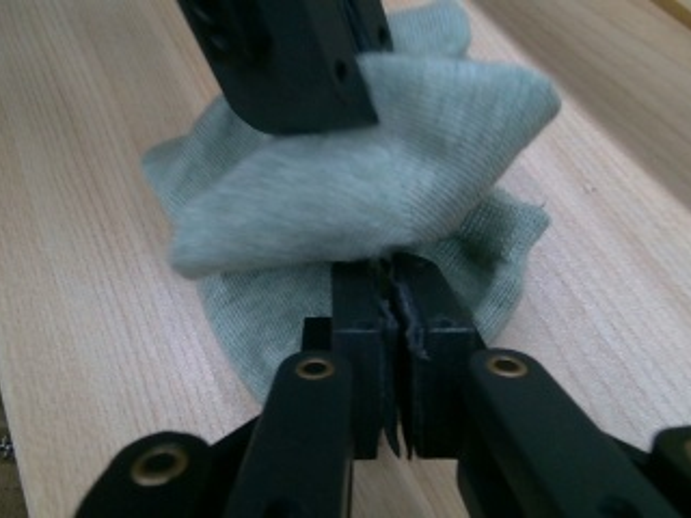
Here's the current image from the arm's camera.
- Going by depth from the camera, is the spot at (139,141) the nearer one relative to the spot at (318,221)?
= No
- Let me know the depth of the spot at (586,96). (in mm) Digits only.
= 135
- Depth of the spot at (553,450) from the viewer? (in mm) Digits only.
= 47
